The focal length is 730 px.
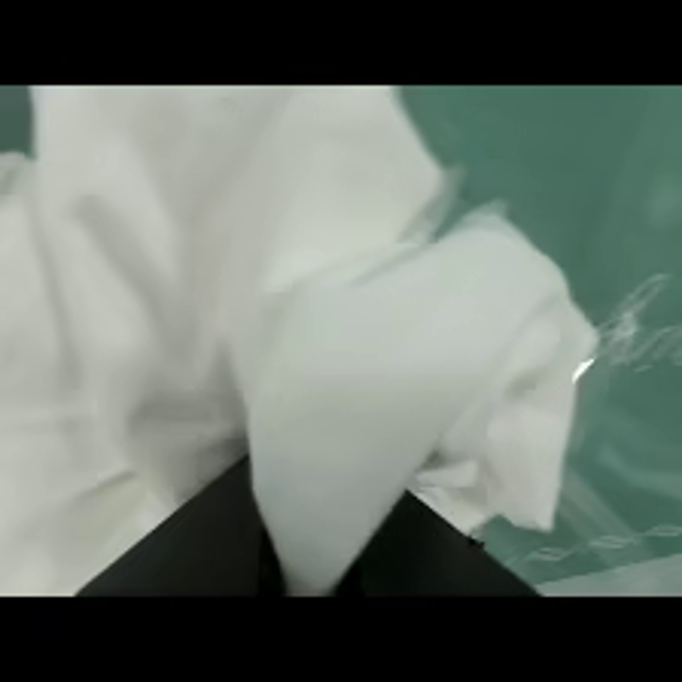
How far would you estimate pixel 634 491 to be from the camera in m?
0.332

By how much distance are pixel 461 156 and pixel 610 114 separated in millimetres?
49

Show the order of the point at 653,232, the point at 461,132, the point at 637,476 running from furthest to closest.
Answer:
the point at 637,476 → the point at 653,232 → the point at 461,132

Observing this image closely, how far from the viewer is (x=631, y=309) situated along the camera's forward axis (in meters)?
0.272

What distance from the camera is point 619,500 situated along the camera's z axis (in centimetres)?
33.2

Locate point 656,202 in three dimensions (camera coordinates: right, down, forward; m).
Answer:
(0.114, -0.051, 0.246)

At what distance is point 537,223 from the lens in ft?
0.769

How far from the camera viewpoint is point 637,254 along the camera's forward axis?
0.845 feet

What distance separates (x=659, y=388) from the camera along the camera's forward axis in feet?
0.994

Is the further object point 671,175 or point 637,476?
point 637,476

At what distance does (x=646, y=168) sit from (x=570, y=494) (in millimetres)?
145

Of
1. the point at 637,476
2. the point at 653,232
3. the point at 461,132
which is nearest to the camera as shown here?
the point at 461,132

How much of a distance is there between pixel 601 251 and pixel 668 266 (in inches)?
1.34

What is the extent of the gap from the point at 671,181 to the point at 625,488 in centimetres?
14.7

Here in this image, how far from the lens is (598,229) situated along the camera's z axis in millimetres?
245

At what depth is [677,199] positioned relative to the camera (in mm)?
249

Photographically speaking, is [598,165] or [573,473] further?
[573,473]

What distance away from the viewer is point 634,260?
0.849 feet

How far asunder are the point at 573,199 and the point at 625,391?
0.098 meters

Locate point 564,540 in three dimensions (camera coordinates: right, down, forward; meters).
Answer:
(0.112, 0.085, 0.331)

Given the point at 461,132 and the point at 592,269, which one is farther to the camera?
the point at 592,269

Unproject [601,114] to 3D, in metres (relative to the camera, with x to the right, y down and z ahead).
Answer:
(0.084, -0.071, 0.218)

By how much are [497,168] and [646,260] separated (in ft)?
0.264
